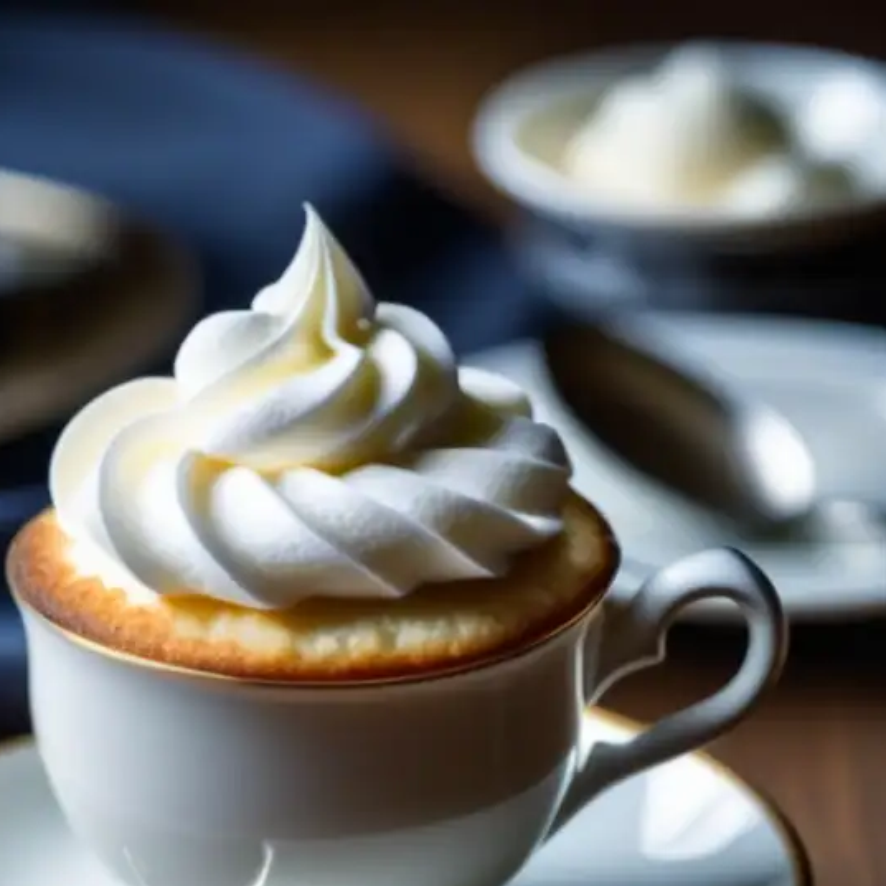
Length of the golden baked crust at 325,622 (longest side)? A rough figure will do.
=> Probably 8 centimeters.
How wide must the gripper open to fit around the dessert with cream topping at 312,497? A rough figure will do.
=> My estimate is 8 centimeters.
